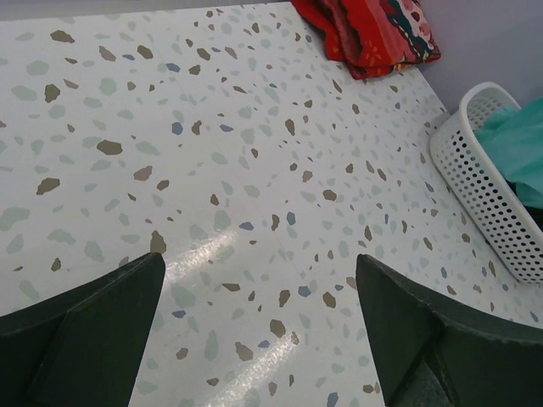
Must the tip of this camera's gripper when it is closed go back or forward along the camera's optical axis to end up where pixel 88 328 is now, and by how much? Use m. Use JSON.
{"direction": "back", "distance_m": 0.061}

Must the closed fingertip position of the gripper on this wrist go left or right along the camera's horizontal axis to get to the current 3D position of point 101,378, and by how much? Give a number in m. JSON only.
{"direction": "left", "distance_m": 0.042}

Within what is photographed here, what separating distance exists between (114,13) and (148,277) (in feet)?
1.19

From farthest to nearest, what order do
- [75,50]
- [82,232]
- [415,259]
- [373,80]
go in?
[373,80]
[415,259]
[75,50]
[82,232]

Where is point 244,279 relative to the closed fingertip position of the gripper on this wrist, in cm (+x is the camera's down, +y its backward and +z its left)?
(4.7, -17.4, 2.3)

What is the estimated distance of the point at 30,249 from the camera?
0.25 metres

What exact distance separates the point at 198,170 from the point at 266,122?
0.389ft

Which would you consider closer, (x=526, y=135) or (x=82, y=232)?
(x=82, y=232)

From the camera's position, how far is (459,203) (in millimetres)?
552

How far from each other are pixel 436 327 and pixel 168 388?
0.25 m

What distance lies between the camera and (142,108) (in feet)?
1.11

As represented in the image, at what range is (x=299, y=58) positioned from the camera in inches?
19.33

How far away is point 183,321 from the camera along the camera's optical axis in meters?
0.28

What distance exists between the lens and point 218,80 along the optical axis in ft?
1.31

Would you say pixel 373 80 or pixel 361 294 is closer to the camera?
pixel 361 294

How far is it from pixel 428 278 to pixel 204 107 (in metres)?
0.37

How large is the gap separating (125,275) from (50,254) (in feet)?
0.63

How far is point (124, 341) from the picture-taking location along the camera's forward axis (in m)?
0.11

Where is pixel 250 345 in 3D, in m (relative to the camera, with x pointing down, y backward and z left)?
(0.128, -0.302, 0.024)

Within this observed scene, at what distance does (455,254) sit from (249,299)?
0.35 m

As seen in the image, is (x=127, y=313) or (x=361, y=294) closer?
(x=127, y=313)

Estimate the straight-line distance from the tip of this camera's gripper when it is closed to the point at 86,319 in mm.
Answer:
75

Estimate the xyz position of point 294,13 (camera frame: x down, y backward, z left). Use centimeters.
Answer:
(-31.1, -52.8, -2.9)

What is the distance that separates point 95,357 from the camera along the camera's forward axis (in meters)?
0.09

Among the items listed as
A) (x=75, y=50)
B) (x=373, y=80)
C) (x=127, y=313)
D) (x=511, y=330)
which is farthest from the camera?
(x=373, y=80)

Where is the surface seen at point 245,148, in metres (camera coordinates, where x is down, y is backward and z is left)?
(-0.066, -0.382, 0.036)

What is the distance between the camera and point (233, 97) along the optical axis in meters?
0.40
